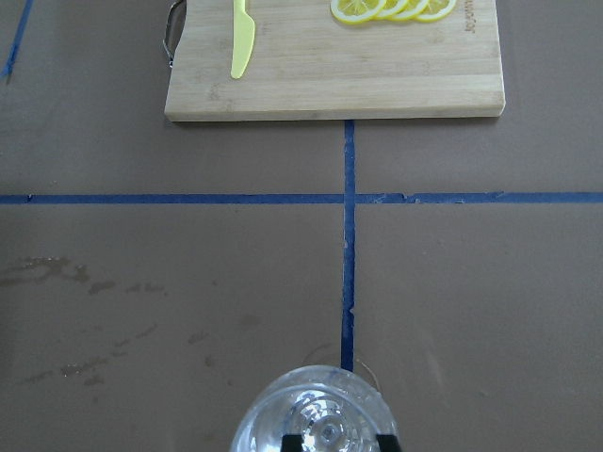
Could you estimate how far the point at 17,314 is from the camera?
41.5 centimetres

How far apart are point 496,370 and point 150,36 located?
1.615 feet

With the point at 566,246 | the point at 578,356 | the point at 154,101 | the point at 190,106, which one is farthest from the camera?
the point at 154,101

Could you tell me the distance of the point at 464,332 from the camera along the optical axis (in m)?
0.359

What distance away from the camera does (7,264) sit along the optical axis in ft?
1.420

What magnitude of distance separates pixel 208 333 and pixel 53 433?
0.158 metres

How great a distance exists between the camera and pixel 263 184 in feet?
1.390

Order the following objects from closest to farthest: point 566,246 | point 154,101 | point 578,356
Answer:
point 578,356 < point 566,246 < point 154,101

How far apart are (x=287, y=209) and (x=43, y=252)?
0.247m

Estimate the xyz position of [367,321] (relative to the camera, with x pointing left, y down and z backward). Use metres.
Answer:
(-0.056, 0.083, -0.372)

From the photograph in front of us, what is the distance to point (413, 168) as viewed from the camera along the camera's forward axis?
40.9 centimetres

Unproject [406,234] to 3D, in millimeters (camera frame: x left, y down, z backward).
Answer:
(-93, 8, -391)

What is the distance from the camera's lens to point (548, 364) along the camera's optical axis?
0.344 meters

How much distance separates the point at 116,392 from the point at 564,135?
465mm

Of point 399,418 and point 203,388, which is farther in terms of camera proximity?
point 203,388

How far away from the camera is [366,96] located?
1.376 ft

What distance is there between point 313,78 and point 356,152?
0.086m

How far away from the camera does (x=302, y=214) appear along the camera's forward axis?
40.9 centimetres

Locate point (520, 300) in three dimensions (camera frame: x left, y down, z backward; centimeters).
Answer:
(-18.1, 6.3, -36.1)

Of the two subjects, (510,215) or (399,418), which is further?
(510,215)

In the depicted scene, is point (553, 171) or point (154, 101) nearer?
point (553, 171)

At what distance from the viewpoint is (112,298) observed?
407 millimetres

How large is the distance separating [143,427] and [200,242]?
0.166 metres
